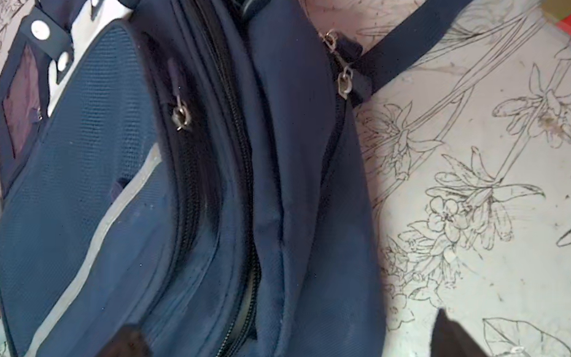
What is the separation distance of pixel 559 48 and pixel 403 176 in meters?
0.097

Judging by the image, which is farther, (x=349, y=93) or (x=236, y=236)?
(x=349, y=93)

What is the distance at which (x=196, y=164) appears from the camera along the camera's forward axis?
188mm

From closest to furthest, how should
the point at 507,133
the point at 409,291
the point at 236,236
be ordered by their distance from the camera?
1. the point at 236,236
2. the point at 507,133
3. the point at 409,291

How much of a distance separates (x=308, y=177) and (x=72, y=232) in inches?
6.39

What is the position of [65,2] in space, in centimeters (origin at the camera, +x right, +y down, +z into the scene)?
(-18.5, -13.9, 33.1)

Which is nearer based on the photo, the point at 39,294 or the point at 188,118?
the point at 188,118

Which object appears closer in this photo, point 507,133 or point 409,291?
point 507,133

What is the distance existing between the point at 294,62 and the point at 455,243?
12.1cm

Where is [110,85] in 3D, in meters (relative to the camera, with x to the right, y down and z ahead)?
(-0.099, -0.050, 0.230)

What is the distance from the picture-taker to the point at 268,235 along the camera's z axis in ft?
0.593

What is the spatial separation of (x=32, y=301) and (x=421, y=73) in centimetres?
29.0

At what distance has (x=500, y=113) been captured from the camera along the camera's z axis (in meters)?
0.208

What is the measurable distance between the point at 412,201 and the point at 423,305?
5.1 cm

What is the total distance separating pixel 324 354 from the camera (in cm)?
21.9

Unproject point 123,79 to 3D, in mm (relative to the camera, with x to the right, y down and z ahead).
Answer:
(-88, -51, 220)

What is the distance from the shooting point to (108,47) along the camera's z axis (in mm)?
226

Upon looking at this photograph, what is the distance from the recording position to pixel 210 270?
190 mm

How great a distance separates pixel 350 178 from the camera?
22.0 cm

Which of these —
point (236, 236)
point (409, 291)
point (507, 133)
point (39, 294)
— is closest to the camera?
point (236, 236)

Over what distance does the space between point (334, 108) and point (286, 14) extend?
5.4 cm

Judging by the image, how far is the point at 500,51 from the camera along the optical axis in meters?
0.207

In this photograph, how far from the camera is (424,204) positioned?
9.12 inches
